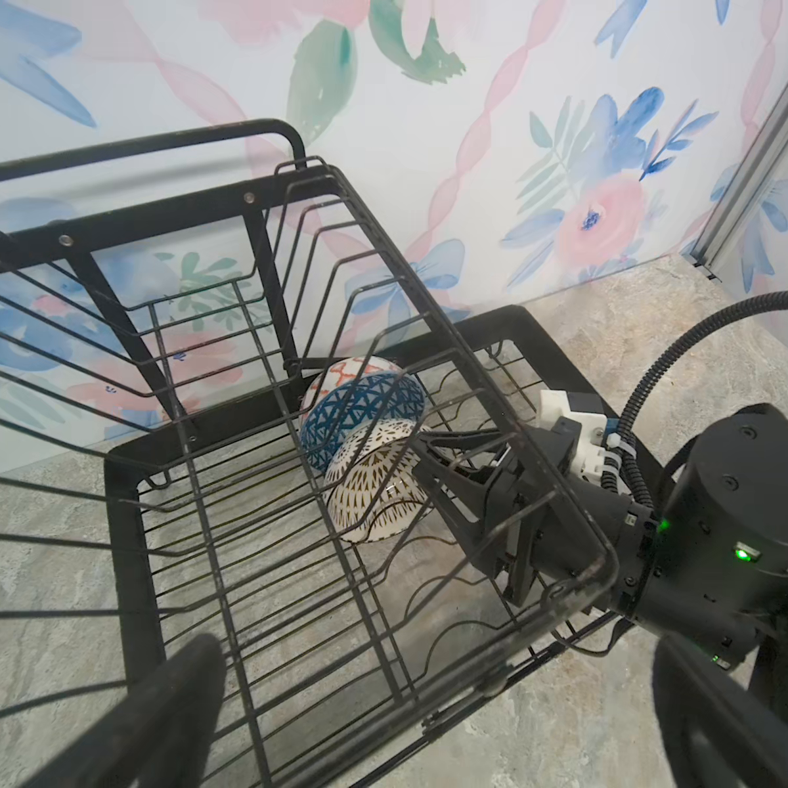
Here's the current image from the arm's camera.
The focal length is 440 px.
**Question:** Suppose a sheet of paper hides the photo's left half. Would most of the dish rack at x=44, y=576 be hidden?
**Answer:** yes

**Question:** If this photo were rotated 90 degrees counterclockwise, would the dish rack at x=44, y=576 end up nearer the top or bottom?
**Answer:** bottom

